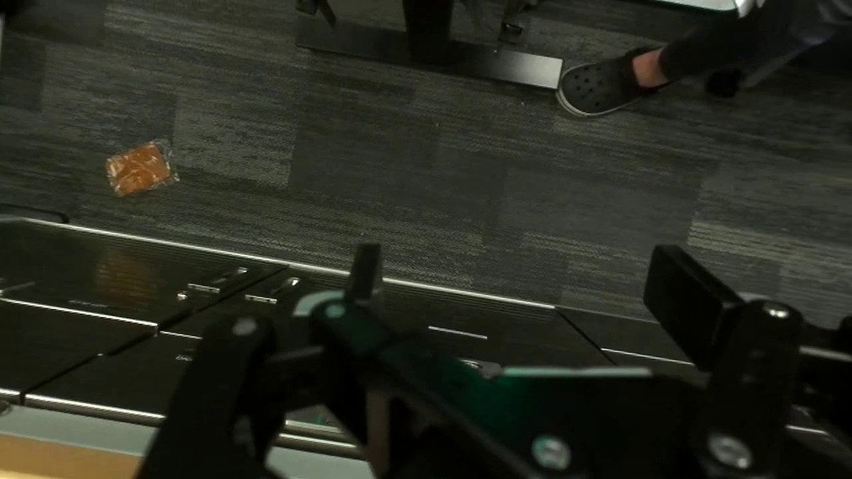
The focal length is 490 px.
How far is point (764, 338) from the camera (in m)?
0.098
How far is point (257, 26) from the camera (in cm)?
132.3
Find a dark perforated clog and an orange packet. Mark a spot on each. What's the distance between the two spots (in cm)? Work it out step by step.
Dark perforated clog: pixel (595, 86), depth ≈ 124.1 cm
Orange packet: pixel (139, 168), depth ≈ 135.2 cm
Gap across the image ≈ 123.8 cm
Depth gap = 135.2 - 124.1 = 11.1 cm
Straight-line distance = sqrt(gap across the image^2 + depth gap^2) = sqrt(123.8^2 + 11.1^2) = 124.3 cm
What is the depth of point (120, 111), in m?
1.346
